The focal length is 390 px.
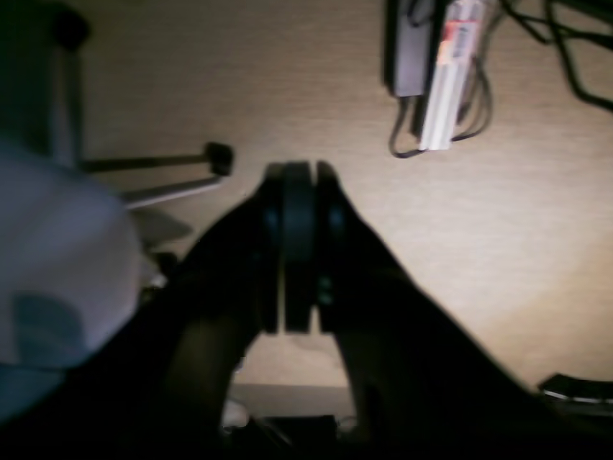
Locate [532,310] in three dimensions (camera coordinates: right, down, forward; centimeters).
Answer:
(62.0, 22.1, 107.9)

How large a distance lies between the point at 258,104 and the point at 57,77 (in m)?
0.364

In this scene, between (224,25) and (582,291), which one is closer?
(224,25)

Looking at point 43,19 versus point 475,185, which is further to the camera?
point 475,185

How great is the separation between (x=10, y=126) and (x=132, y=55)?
29.9 centimetres

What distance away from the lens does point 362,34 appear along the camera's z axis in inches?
26.50

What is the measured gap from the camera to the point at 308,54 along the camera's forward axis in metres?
0.696

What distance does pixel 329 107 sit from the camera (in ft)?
2.473

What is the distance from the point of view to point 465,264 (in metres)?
0.993

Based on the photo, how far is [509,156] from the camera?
81.8 centimetres

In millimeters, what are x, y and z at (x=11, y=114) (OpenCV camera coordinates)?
(-574, -226, 745)

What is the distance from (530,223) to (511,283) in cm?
19.3

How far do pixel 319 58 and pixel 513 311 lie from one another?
2.793ft

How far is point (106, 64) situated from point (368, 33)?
18.86 inches

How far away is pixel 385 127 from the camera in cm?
77.4

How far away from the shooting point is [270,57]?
0.700 m

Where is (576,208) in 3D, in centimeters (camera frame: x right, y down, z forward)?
(60.6, -4.8, 88.2)

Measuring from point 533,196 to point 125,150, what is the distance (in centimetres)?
89.2

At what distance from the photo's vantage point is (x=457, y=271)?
3.307 ft

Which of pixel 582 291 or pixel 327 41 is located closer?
pixel 327 41

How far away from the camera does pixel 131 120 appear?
2.555 ft
